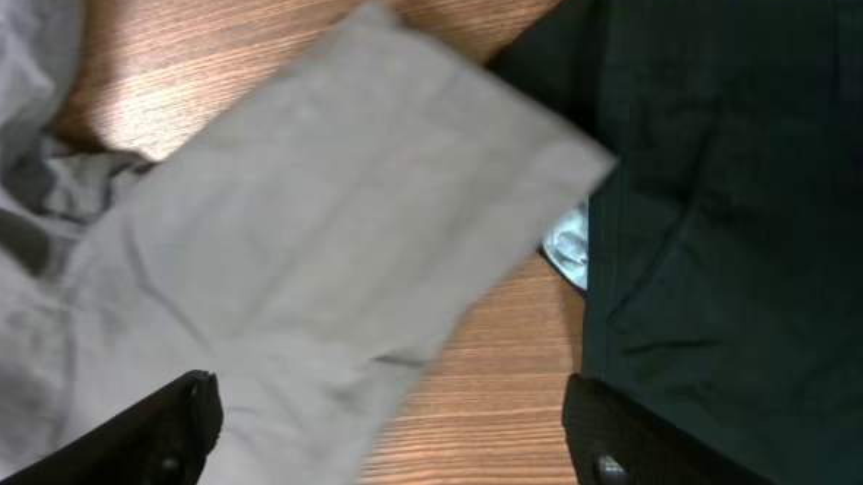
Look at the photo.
can u tell if the grey cloth near x=284, y=266 is left or right of gripper
Answer: Left.
Please estimate how far the grey cloth near x=284, y=266 lies ahead of the gripper tips along its pointing axis. Answer in centimeters.
Answer: 19.9 centimetres.
